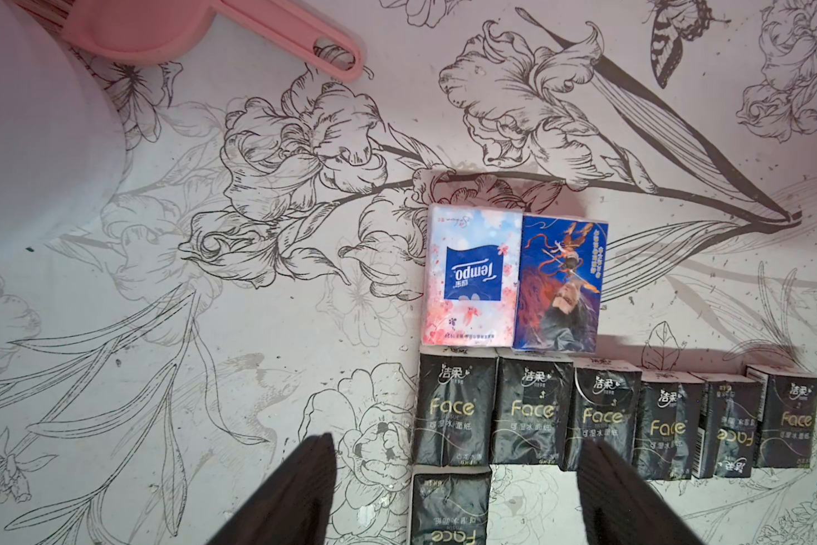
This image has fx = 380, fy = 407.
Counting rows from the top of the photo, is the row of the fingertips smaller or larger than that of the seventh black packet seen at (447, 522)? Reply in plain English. The row number is smaller for the fingertips.
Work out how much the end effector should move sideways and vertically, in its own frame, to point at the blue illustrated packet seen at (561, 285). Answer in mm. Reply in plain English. You'd move 58 millimeters right and 29 millimeters down.
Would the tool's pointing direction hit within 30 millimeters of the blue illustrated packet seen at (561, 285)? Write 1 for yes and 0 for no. 0
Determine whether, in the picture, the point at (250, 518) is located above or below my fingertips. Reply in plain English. The point at (250, 518) appears below the fingertips in the picture.
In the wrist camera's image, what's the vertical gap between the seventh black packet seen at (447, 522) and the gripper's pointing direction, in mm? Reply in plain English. Go 151 millimeters down.
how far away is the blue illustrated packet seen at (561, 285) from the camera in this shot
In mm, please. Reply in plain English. Maybe 219 millimeters.
